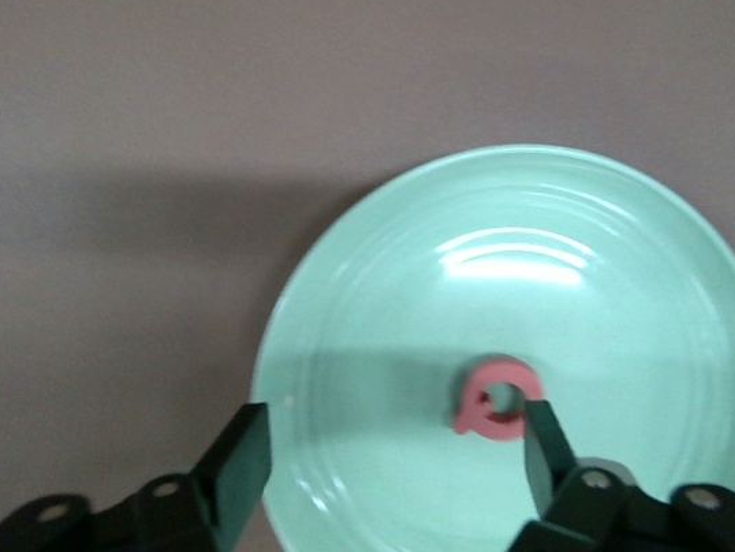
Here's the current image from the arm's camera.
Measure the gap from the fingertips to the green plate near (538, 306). Around 7.8 centimetres to the green plate near (538, 306).
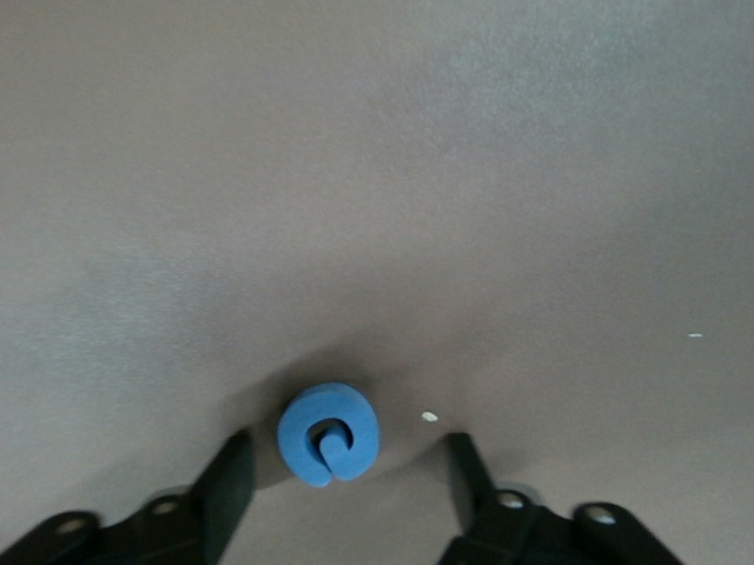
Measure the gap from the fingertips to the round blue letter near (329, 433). Around 2.9 centimetres to the round blue letter near (329, 433).
